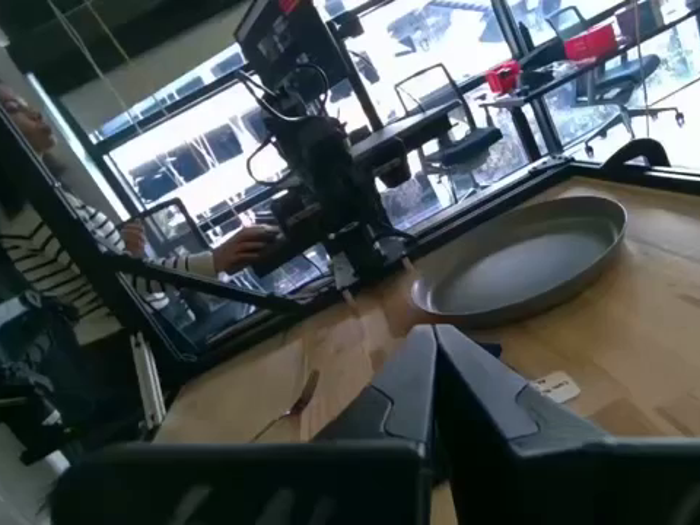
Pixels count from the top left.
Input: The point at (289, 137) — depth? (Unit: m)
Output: 0.62
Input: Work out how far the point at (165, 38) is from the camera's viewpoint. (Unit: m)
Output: 3.00
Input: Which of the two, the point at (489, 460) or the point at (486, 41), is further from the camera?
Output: point at (486, 41)
